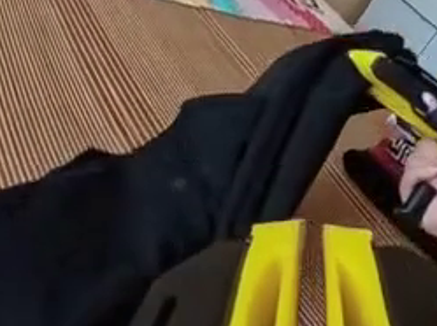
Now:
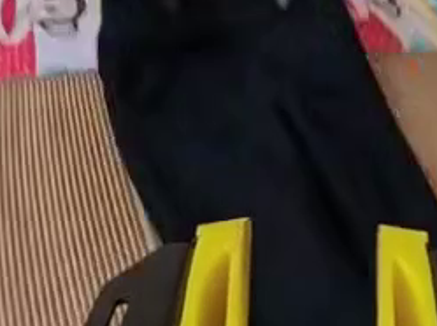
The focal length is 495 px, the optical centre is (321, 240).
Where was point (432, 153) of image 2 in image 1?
[138, 61]
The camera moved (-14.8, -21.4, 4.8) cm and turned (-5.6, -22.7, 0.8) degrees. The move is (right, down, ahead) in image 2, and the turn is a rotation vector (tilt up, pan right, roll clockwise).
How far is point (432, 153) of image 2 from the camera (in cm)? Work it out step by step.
In image 1: (138, 61)
Lens distortion: too large to triangulate
Depth by eye ≈ 65.7 cm
